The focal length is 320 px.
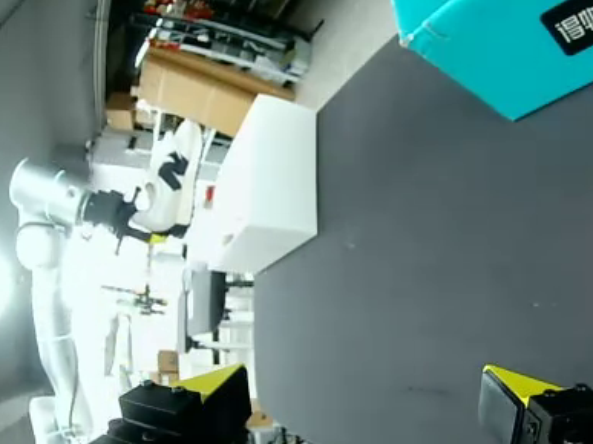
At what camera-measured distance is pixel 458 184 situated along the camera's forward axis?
32.6 cm

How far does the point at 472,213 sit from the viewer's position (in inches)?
11.91

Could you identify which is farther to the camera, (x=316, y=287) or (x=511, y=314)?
(x=316, y=287)

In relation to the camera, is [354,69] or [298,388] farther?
[354,69]

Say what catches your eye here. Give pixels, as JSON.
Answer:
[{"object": "teal box", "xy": [564, 5]}]

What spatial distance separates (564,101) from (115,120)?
17.855ft

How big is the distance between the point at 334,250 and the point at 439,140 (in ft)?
0.85

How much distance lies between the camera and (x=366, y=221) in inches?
18.75

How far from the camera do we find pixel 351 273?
48.9cm

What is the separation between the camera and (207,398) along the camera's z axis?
84 millimetres

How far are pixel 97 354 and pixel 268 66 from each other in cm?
313.7

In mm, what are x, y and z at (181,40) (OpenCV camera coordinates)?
(-1307, -1911, 2912)

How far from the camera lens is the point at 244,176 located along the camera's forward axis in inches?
30.07

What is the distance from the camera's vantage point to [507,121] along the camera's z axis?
0.903 feet

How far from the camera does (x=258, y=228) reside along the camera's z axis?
57.4 centimetres

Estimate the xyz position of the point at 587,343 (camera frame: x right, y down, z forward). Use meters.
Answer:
(0.223, 0.092, 0.163)

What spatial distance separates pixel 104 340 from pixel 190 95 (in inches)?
109.21
